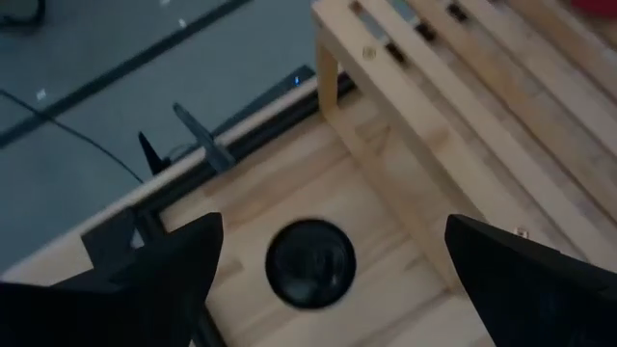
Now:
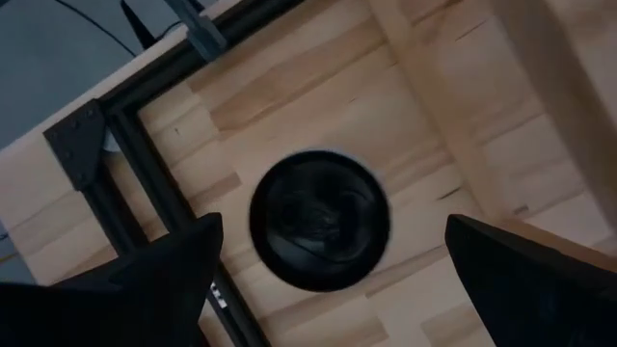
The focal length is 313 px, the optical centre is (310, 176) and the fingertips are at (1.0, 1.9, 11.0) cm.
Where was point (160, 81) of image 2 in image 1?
[180, 190]
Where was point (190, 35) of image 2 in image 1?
[208, 155]
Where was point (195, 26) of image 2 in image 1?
[212, 148]
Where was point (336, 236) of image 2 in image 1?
[322, 277]
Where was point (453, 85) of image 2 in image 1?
[401, 182]
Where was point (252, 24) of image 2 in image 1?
[252, 146]
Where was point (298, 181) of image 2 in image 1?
[296, 239]
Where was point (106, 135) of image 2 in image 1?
[134, 234]
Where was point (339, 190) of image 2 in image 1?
[324, 241]
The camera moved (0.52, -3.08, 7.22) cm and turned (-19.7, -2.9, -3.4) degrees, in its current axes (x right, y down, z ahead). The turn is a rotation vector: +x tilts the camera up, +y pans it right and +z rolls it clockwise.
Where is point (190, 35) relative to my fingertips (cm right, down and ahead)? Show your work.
Same point in image 1: (208, 155)
Lens distortion: small
With the camera's turn undone = (208, 155) rotated by (19.7, 2.9, 3.4) degrees = (222, 35)
Disparity in x = 222 - 190 = 32 px
Pixels from centre = 222 - 310 = -88 px
Depth = (focal length · move right - pixels from centre · move ahead) / disparity = (313 · 0.52 - (-88) · 7.22) / 32 = (162.76 - (-635.36)) / 32 = 798.12 / 32 = 24.9 cm
Right of the camera ≈ -9.6 cm
Down from the camera ≈ -11.4 cm
From the fingertips = (right, down, depth) - fingertips = (-9.6, -11.4, 24.9) - (1.0, 1.9, 11.0) = (-10.6, -13.3, 13.9) cm
If I closed now, would that point be between the fingertips? no
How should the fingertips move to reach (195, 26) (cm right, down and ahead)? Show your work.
Same point in image 1: (212, 148)
Lens distortion: small
With the camera's turn undone = (212, 148) rotated by (19.7, 2.9, 3.4) degrees = (226, 27)
Disparity in x = 226 - 195 = 31 px
Pixels from centre = 226 - 310 = -84 px
Depth = (focal length · move right - pixels from centre · move ahead) / disparity = (313 · 0.52 - (-84) · 7.22) / 31 = (162.76 - (-606.48)) / 31 = 769.24 / 31 = 24.8 cm
Right of the camera = (x - centre x) · depth / focal length = (195 - 310) · 24.8 / 313 = -9.1 cm
Down from the camera = (y - centre y) · depth / focal length = (26 - 176) · 24.8 / 313 = -11.9 cm
From the fingertips = (right, down, depth) - fingertips = (-9.1, -11.9, 24.8) - (1.0, 1.9, 11.0) = (-10.1, -13.8, 13.8) cm
If I closed now, would that point be between the fingertips? no
